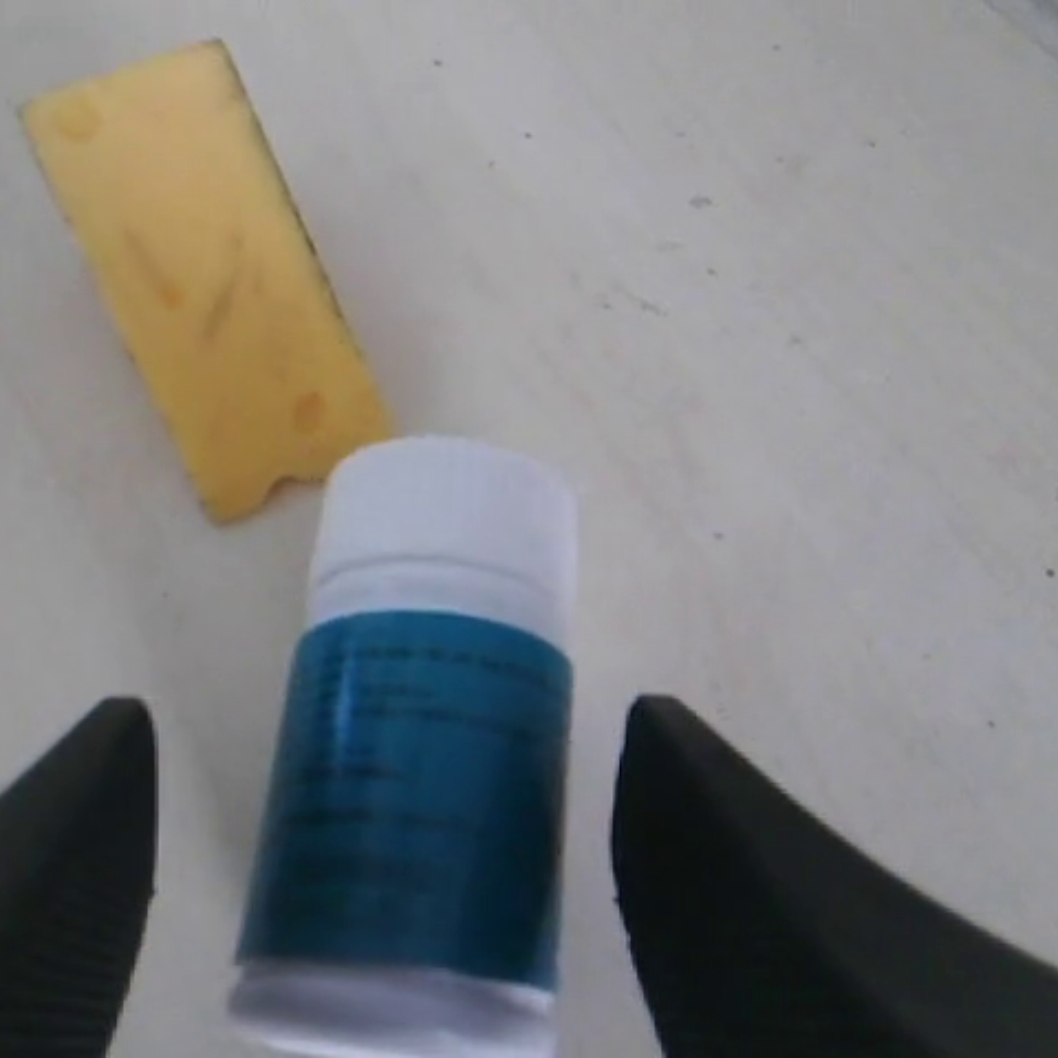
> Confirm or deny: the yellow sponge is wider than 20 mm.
Yes.
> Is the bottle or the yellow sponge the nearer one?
The bottle.
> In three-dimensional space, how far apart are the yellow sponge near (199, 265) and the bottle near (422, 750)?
About 93 mm.
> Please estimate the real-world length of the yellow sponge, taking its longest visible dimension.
About 70 mm.
